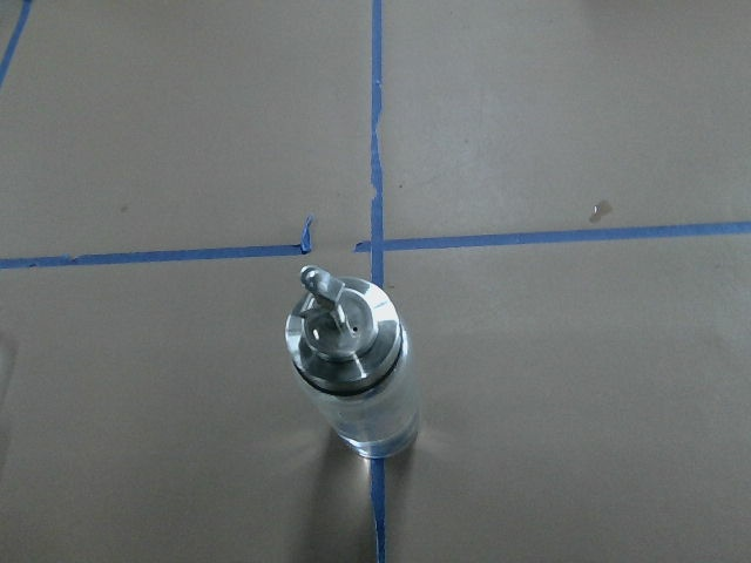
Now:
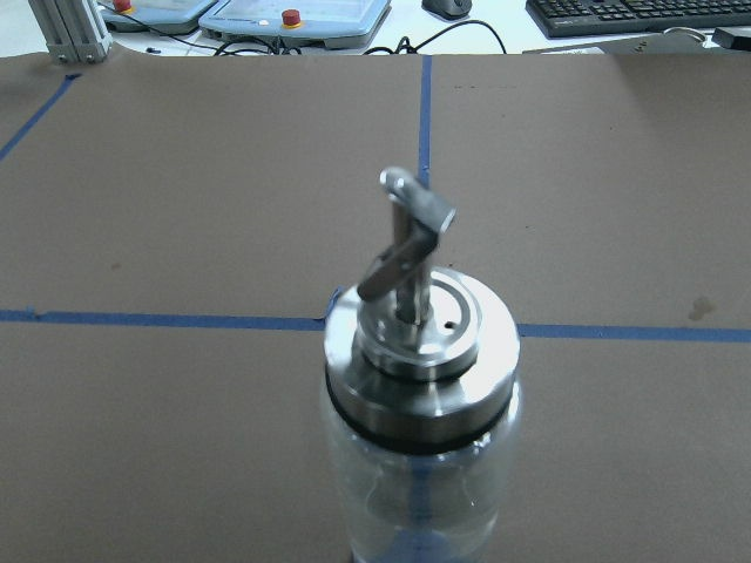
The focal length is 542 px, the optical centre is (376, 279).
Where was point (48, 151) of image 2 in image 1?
[32, 92]
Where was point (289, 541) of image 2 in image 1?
[292, 413]
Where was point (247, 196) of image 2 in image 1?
[221, 128]
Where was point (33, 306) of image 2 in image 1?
[67, 252]
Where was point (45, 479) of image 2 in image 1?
[116, 386]
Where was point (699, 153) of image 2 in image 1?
[629, 45]
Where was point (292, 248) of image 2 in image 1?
[268, 179]
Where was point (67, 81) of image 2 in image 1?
[26, 5]
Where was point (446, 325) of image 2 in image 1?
[354, 329]
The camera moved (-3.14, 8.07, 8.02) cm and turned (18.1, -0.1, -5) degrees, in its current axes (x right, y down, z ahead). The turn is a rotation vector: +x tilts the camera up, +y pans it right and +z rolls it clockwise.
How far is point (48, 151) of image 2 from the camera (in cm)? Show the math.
Match in image 1: (32, 92)
Lens distortion: small
With the camera's turn undone = (32, 92) rotated by (-18.1, 0.1, 5) degrees = (64, 243)
Shift in y = 243 − 151 = 92 px
Pixels from centre = 243 − 279 = -36 px
Depth = (focal length × move down − pixels from centre × move ahead) / shift = (542 × 8.07 − (-36) × 8.02) / 92 = (4373.94 − (-288.72)) / 92 = 4662.66 / 92 = 50.7 cm
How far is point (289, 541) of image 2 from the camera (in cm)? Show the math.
Match in image 1: (292, 413)
Lens distortion: small
With the camera's turn undone = (292, 413) rotated by (-18.1, 0.1, 5) degrees = (260, 608)
Shift in y = 608 − 541 = 67 px
Pixels from centre = 608 − 279 = 329 px
Depth = (focal length × move down − pixels from centre × move ahead) / shift = (542 × 8.07 − 329 × 8.02) / 67 = (4373.94 − 2638.58) / 67 = 1735.36 / 67 = 25.9 cm
